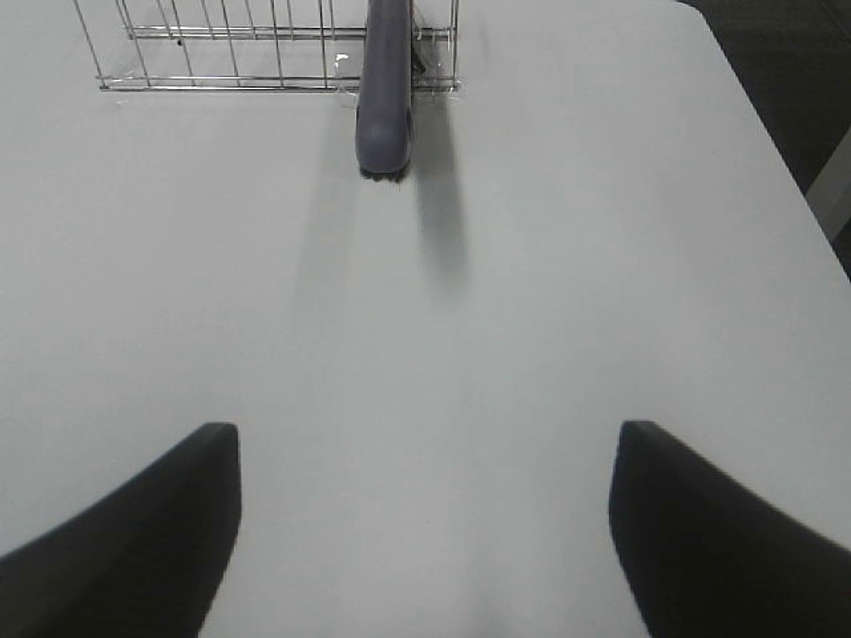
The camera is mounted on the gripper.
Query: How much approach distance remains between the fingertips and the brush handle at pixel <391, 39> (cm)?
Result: 37.2 cm
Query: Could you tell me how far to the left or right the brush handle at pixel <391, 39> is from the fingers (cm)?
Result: Left: 1.5 cm
